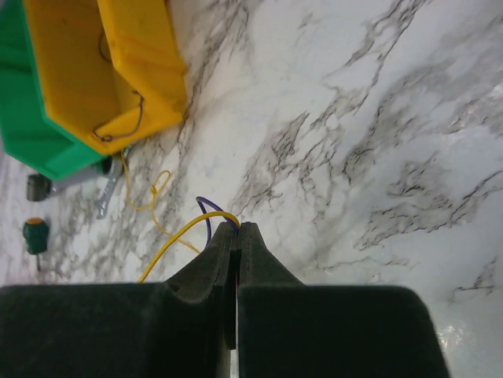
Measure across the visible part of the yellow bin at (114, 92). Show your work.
Physical size ≈ 13.7 cm
Edge pixels: (39, 82), (178, 54)
Size in the image = √((178 - 39)² + (82 - 54)²) = 142 px
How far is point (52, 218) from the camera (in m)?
0.509
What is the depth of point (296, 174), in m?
0.230
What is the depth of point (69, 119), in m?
0.302
